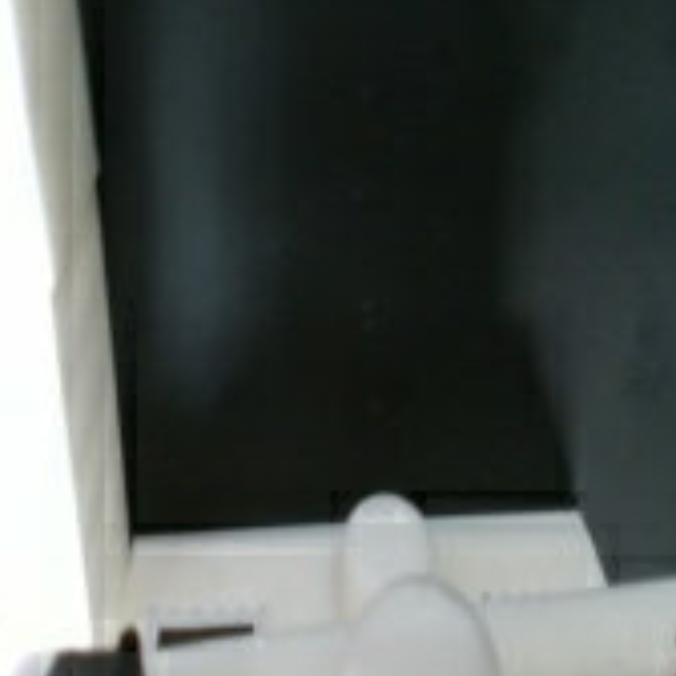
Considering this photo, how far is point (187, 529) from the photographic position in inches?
6.18

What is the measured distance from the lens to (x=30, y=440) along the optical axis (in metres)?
0.11

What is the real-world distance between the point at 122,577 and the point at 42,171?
2.52 inches

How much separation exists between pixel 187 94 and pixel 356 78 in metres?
0.03

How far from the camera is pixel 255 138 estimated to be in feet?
0.43

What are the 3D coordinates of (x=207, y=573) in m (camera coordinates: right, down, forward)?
(-0.031, 0.031, 0.151)

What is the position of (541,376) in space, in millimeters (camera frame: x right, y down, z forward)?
(49, 5, 152)

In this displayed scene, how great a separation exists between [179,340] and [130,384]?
0.042 ft

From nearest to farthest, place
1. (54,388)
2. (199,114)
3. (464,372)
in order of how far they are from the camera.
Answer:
(54,388) < (199,114) < (464,372)

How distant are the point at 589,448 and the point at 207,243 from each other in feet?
0.32

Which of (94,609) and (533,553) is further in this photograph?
(533,553)

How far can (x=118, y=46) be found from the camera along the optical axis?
0.411 ft

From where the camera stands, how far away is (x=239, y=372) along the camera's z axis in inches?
5.75

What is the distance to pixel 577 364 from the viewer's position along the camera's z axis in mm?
152

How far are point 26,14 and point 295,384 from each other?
0.230ft

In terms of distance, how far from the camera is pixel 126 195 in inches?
5.25

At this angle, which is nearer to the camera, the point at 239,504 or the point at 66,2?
the point at 66,2

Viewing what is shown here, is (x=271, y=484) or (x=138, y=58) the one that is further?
(x=271, y=484)

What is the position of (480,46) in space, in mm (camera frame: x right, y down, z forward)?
(29, -34, 130)

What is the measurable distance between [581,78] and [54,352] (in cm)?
10.6

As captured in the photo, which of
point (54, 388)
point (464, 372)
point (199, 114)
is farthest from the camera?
point (464, 372)

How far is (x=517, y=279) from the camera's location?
144 millimetres

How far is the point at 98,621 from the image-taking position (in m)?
0.13
